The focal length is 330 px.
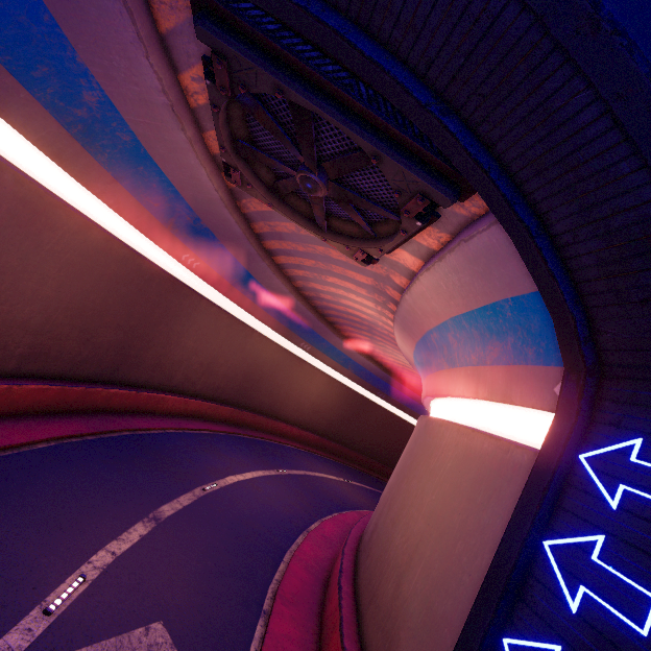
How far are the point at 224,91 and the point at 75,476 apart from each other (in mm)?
12558

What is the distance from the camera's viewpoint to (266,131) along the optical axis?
8386mm

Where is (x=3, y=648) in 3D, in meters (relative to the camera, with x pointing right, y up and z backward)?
(-5.72, -5.73, -5.85)

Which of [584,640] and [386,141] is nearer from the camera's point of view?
[584,640]

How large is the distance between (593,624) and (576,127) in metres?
6.04

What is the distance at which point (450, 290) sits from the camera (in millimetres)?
9227

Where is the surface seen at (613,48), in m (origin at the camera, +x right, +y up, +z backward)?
(2.76, 2.65, -3.24)

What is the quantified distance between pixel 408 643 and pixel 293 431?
27.7 m

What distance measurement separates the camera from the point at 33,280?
1108cm

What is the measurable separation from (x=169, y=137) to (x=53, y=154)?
3.17 metres

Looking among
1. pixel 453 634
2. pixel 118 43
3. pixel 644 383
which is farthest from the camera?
pixel 118 43

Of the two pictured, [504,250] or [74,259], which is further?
[74,259]

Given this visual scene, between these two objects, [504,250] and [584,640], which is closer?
[584,640]

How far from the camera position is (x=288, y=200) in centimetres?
1082

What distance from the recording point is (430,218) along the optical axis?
7593 millimetres

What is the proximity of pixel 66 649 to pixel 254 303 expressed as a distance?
766 inches

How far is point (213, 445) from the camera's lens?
2085cm

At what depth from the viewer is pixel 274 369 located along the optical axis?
30470mm

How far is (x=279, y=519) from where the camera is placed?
1629cm

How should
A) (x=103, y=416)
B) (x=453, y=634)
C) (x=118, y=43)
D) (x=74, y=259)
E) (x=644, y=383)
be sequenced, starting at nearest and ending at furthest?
1. (x=644, y=383)
2. (x=453, y=634)
3. (x=118, y=43)
4. (x=74, y=259)
5. (x=103, y=416)

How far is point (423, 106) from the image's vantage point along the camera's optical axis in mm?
5138

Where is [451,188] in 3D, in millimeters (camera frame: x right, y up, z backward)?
(2308, 2521, -6178)

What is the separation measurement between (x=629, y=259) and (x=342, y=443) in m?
38.5
